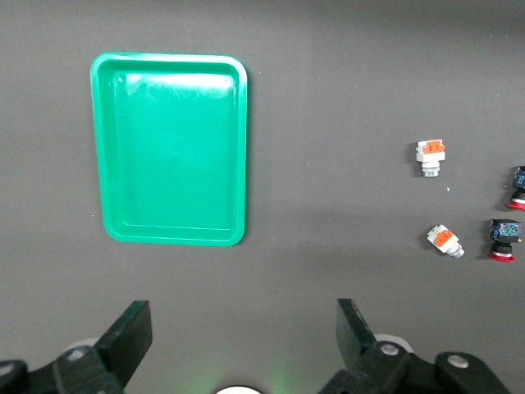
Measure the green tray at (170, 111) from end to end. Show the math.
Physical span ≈ 32.9 cm
Edges: (166, 243), (169, 54)
Span in pixels = √((169 − 166)² + (243 − 54)²) = 189 px
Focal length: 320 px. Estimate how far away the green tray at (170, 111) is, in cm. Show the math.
Depth = focal length × physical span ÷ span in pixels = 320 × 32.9 ÷ 189 = 55.7 cm
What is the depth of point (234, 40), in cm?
53.4
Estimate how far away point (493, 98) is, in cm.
54.1
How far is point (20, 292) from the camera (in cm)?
66.1
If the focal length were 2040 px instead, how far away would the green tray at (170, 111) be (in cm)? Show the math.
Depth = focal length × physical span ÷ span in pixels = 2040 × 32.9 ÷ 189 = 355.1 cm
